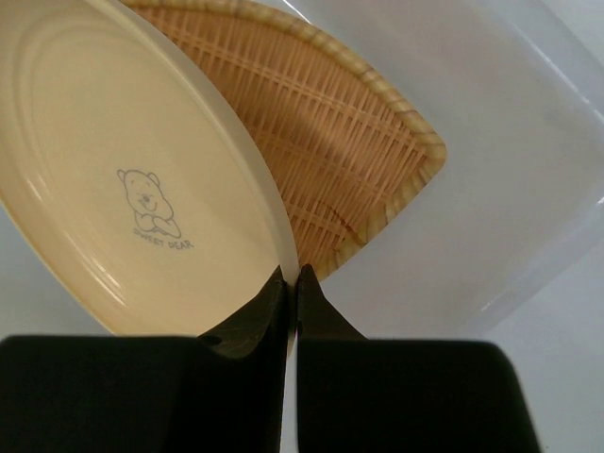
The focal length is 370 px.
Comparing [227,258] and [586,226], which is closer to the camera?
[227,258]

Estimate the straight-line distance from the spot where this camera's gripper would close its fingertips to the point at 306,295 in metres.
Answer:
0.043

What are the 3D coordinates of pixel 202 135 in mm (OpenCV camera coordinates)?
(-40, -33, 137)

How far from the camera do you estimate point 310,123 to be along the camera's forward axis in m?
0.234

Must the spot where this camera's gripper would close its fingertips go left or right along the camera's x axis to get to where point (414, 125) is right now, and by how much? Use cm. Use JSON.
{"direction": "right", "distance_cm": 6.8}

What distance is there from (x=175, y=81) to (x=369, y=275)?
21.2cm

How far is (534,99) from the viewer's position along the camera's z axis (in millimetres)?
252

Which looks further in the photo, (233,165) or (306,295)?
(233,165)

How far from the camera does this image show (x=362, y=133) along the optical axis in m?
0.228

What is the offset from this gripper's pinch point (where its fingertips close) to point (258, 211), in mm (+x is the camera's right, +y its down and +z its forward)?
(-14, -24, -10)

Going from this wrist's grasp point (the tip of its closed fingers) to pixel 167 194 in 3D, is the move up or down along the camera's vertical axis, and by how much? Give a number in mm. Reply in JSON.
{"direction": "up", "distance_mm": 32}

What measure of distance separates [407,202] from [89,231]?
0.190m

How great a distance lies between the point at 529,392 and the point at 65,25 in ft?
1.346

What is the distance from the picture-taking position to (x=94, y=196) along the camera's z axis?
0.193 m

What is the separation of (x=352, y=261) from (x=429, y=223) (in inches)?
2.60

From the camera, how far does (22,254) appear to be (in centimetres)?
29.0

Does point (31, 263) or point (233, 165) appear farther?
point (31, 263)

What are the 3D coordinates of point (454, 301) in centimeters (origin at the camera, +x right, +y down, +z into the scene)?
(11.7, 6.3, 30.1)

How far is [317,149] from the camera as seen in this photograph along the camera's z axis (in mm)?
240

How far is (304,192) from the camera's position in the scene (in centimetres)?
25.4

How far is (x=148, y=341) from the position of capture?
34mm

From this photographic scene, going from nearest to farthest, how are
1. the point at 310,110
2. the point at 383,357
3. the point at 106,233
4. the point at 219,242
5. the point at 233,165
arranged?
the point at 383,357
the point at 233,165
the point at 219,242
the point at 106,233
the point at 310,110

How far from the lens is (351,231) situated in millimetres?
248

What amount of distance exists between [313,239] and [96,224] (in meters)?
0.132

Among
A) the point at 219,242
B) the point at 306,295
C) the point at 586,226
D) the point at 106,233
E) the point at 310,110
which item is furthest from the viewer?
the point at 586,226

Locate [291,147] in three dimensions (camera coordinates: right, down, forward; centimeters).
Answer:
(-1.3, -5.0, 24.5)
